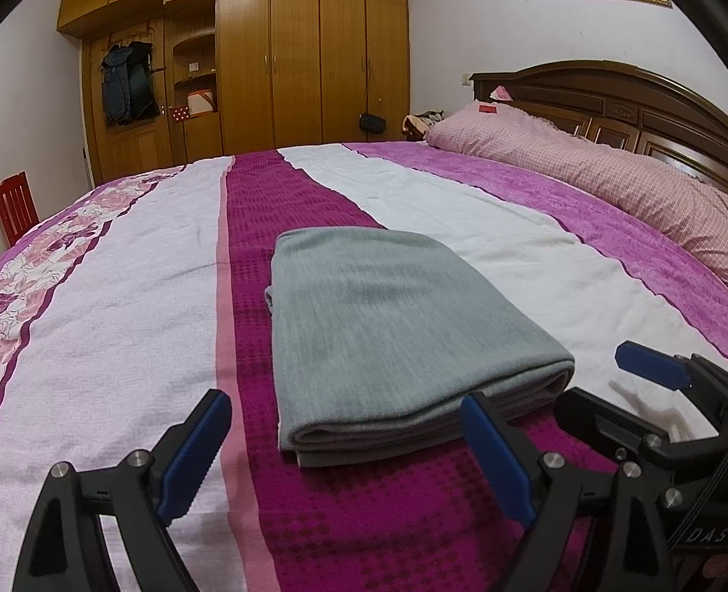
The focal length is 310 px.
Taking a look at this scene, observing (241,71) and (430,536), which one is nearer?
(430,536)

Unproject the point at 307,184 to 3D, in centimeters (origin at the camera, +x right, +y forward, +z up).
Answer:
(-10.4, 55.0, 20.9)

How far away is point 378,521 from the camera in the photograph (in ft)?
0.326

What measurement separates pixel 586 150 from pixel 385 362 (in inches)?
40.46

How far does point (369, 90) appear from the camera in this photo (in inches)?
88.96

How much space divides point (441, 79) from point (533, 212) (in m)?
2.214

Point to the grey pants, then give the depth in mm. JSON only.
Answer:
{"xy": [388, 337], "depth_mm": 149}

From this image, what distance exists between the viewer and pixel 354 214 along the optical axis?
0.399 m

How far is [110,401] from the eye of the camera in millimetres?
131

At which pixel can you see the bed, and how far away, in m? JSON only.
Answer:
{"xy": [104, 286], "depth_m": 0.232}

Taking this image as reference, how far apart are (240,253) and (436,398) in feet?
0.822

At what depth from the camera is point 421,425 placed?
0.111m

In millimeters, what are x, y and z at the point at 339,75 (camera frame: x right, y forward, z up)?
(-172, 2105, 1826)

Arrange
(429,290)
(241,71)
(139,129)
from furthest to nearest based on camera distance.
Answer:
1. (139,129)
2. (241,71)
3. (429,290)

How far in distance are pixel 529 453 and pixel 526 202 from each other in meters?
0.559

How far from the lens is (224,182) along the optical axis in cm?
60.2

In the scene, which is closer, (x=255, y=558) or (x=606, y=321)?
(x=255, y=558)

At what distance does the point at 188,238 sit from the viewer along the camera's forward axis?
32.6cm

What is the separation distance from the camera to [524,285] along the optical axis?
0.860 feet
